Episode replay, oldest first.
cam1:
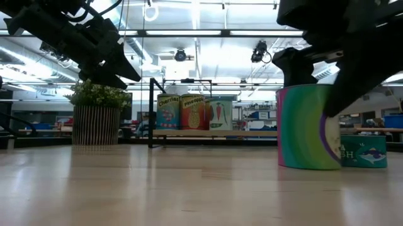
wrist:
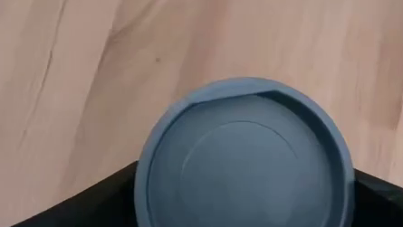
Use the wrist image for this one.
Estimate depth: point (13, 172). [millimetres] 152 mm.
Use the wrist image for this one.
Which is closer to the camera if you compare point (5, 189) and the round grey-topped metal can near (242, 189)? The round grey-topped metal can near (242, 189).
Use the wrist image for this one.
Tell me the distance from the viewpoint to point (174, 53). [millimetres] 172 mm.
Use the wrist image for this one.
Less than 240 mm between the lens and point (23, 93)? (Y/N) Y.
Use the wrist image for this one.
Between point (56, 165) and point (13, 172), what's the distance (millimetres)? 21 mm.
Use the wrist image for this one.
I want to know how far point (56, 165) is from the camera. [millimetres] 155 mm.
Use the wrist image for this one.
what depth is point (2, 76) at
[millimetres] 159 mm.
